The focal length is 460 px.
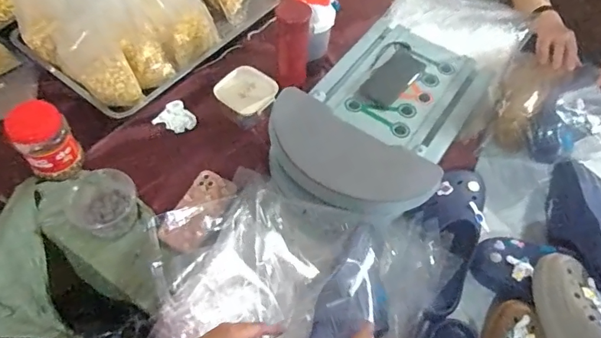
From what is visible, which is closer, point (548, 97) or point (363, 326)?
point (363, 326)

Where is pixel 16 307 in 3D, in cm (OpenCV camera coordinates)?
(-48.3, 23.5, 77.4)

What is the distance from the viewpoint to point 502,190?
922 mm

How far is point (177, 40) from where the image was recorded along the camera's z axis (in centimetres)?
96.1

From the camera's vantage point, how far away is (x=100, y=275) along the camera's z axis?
78.6 cm

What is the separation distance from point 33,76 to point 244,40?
1.473ft

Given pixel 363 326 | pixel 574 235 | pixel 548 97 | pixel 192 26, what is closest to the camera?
pixel 363 326

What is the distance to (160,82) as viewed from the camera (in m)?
0.956

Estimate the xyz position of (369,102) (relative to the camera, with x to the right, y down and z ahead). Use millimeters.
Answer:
(138, -133, 914)

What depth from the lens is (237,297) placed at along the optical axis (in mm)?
707

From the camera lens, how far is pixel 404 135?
0.876 meters

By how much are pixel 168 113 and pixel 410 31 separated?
0.556 metres

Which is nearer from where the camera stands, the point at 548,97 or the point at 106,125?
the point at 548,97

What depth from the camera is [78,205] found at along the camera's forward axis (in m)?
0.818

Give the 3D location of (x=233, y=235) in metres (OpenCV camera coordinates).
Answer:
(-0.111, 0.110, 0.753)

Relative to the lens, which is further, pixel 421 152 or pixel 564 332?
pixel 421 152

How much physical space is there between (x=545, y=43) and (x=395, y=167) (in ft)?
1.582

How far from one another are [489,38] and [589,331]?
65.6 cm

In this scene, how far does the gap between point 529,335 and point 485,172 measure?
0.349m

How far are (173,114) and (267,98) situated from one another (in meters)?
0.194

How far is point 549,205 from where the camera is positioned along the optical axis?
84.5 cm

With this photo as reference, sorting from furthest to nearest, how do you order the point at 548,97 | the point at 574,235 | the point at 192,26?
the point at 192,26 > the point at 548,97 > the point at 574,235

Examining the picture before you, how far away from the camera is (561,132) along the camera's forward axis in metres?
0.834
